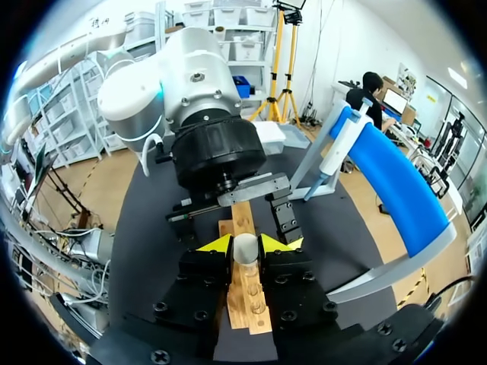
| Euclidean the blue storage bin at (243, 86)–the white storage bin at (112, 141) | 183.2 centimetres |
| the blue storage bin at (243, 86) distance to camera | 147.0 centimetres |
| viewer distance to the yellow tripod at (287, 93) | 171.4 centimetres |
